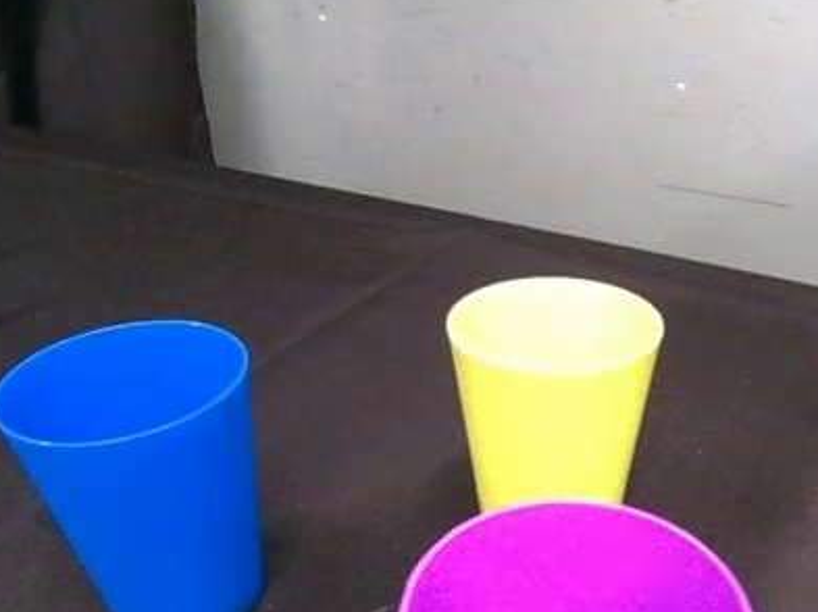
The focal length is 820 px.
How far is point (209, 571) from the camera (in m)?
0.230
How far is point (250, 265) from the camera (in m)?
0.481
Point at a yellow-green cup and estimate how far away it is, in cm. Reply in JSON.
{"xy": [552, 350], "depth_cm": 27.8}
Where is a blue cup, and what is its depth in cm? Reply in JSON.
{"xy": [117, 496], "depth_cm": 20.2}
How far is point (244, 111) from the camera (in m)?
0.964
